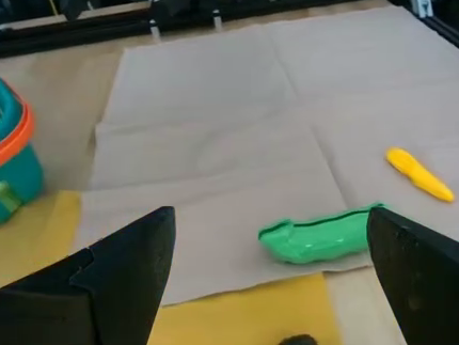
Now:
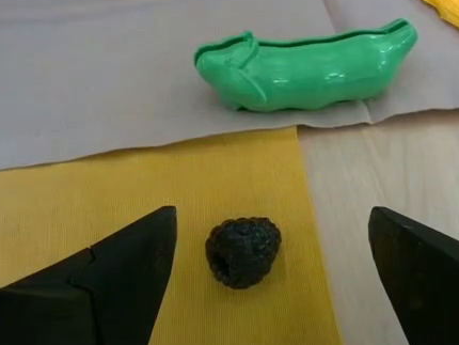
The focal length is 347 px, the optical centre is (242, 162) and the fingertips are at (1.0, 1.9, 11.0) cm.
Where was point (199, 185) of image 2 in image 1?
[266, 314]
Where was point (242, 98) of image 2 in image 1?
[287, 258]
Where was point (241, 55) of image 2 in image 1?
[284, 233]
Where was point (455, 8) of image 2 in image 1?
[421, 178]
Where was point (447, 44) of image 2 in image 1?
[419, 203]
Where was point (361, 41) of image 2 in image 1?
[355, 217]
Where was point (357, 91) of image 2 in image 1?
[358, 246]
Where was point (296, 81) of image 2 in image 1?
[319, 245]
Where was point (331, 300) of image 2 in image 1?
out of view
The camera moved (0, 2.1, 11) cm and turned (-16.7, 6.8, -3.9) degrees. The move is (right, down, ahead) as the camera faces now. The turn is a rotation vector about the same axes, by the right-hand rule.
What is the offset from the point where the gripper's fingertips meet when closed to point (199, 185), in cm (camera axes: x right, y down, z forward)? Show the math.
In image 1: (266, 314)
Lens distortion: small
Without the rotation = (266, 314) rotated by (16.7, -6.8, 3.9) degrees = (218, 204)
Shift in x = 218 − 199 = 19 px
Pixels from centre = 218 − 242 = -24 px
Depth = (focal length × move right − pixels from centre × move ahead) ÷ shift = (347 × 0 − (-24) × 11) ÷ 19 = (0 − (-264)) ÷ 19 = 264 ÷ 19 = 13.9 cm
Right of the camera = (x − centre x) × depth ÷ focal length = (199 − 242) × 13.9 ÷ 347 = -1.7 cm
Down from the camera = (y − centre y) × depth ÷ focal length = (185 − 162) × 13.9 ÷ 347 = 0.9 cm
Offset = (right, down, depth) − fingertips = (-1.7, 0.9, 13.9) − (1.0, 1.9, 11.0) = (-2.7, -1.0, 2.9) cm
Between the fingers? no
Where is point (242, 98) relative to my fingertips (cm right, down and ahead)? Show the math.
In image 1: (287, 258)
Lens distortion: small
Without the rotation = (287, 258) rotated by (16.7, -6.8, 3.9) degrees = (241, 155)
Shift in y = 155 − 98 = 57 px
Pixels from centre = 155 − 162 = -7 px
Depth = (focal length × move down − pixels from centre × move ahead) ÷ shift = (347 × 2.1 − (-7) × 11) ÷ 57 = (728.7 − (-77)) ÷ 57 = 805.7 ÷ 57 = 14.1 cm
Right of the camera = (x − centre x) × depth ÷ focal length = (242 − 242) × 14.1 ÷ 347 = 0.0 cm
Down from the camera = (y − centre y) × depth ÷ focal length = (98 − 162) × 14.1 ÷ 347 = -2.6 cm
Offset = (right, down, depth) − fingertips = (0.0, -2.6, 14.1) − (1.0, 1.9, 11.0) = (-1.0, -4.5, 3.1) cm
Between the fingers? no
